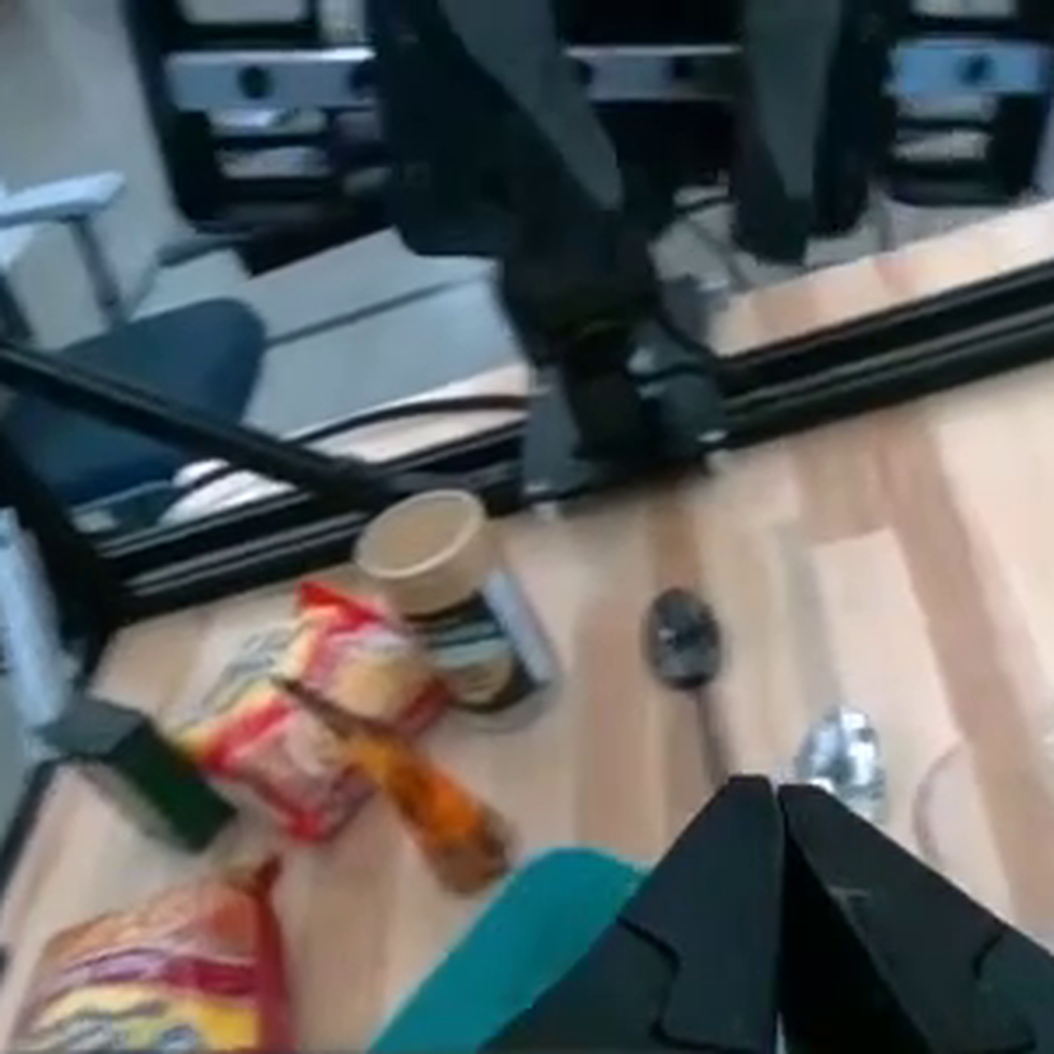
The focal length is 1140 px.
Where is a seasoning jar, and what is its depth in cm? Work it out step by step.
Pixel: (428, 555)
Edges: (403, 501), (514, 723)
Size in the image = √((514 - 403)² + (723 - 501)²) = 248 px
Physical size ≈ 12.2 cm
Distance = focal length × physical size / size in the image = 1140 × 12.2 / 248 = 56.1 cm
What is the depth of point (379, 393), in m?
2.512
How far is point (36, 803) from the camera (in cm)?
64.1
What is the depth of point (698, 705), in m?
0.548
